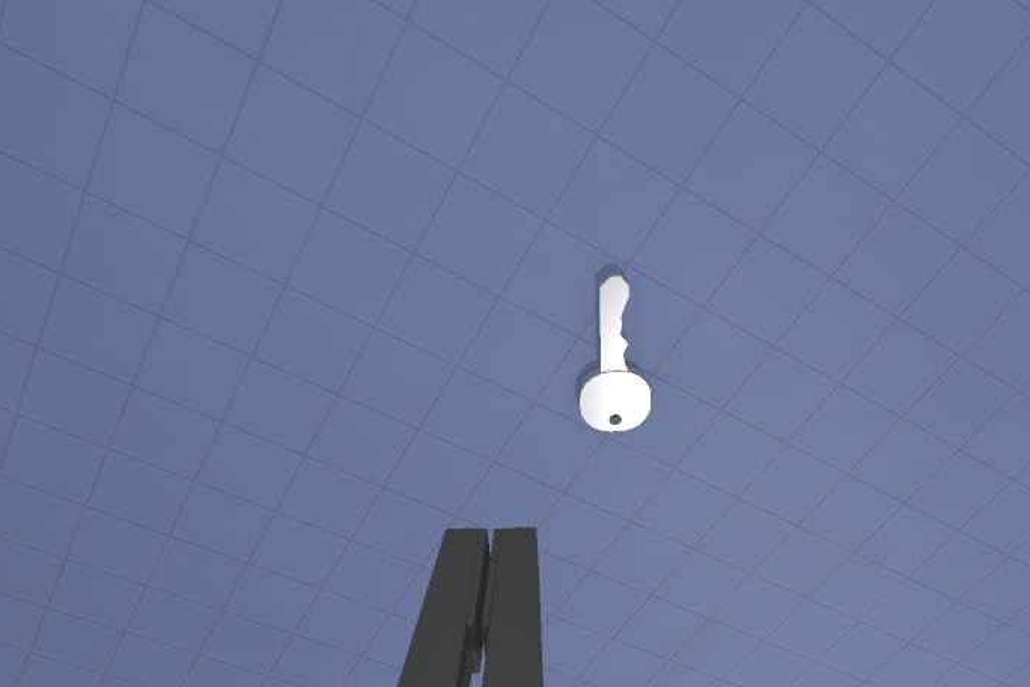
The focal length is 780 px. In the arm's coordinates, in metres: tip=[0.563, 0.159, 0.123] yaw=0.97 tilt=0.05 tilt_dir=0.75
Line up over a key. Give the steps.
Key: at (613, 372)
Spot straight below the gripper: (511, 264)
Error right in the picture ≈ 0.028 m
Error up in the picture ≈ -0.034 m
Picture right, in the arm's axes = (cos(yaw), sin(yaw)) = (cos(0.97), sin(0.97)) = (0.565, 0.825)
Picture up, in the arm's axes = (-sin(yaw), cos(yaw)) = (-0.825, 0.565)
Move = error right · picture right + error up · picture up = 0.028 · (0.565, 0.825) + (-0.034) · (-0.825, 0.565) = (0.044, 0.004) m
Goal = tip + move = (0.563, 0.159) + (0.044, 0.004) = (0.607, 0.163) m
Length of the move = √(0.044² + 0.004²) = 0.044 m
Lined up before moving (within 0.02 m)? 0.044 ≥ 0.02, so no
